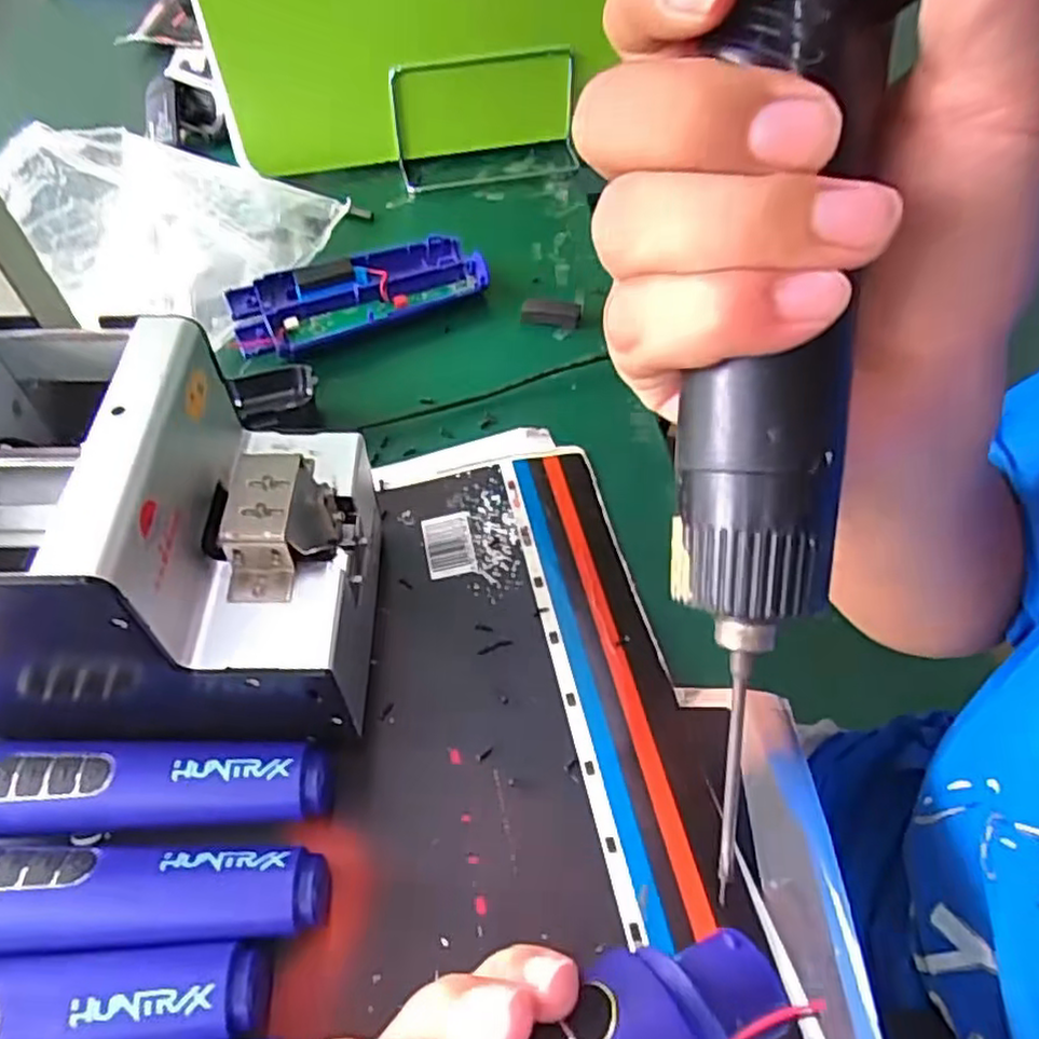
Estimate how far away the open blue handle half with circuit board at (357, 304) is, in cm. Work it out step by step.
Edges: (233, 327), (487, 264)
Actual span ≈ 18.2 cm
Span in the image = √((487 - 233)² + (327 - 264)²) = 262 px
Focal length ≈ 730 px
Distance from the camera = focal length · actual span / span in the image = 730 · 18.2 / 262 = 50.7 cm
